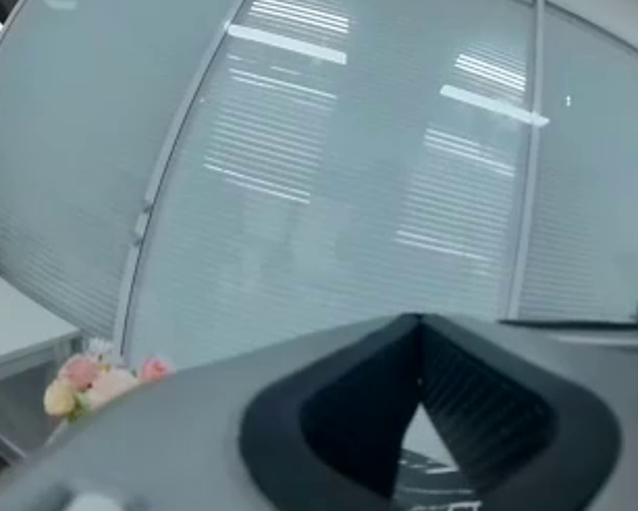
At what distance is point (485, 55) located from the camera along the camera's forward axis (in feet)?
2.70

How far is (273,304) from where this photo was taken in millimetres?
929

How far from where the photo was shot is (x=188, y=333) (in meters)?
0.95

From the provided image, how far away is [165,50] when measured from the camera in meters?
0.89

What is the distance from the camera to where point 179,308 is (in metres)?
0.95

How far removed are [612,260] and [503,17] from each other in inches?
40.70

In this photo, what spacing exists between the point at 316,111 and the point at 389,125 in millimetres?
229

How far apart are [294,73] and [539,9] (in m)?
1.04

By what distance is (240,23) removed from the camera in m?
0.88

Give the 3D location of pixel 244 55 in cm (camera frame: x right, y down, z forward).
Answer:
(-27.5, -62.0, 88.6)

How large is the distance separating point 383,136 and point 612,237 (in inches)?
36.23

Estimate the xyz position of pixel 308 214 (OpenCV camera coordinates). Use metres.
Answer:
(-0.031, -0.113, 0.904)

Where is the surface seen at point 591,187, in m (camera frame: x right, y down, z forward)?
(0.950, -0.184, 0.823)

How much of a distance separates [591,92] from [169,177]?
154.8 centimetres

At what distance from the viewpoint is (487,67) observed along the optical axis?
32.48 inches

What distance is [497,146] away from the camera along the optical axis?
84.4 cm

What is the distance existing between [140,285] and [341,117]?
0.79 metres

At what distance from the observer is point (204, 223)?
0.93 metres
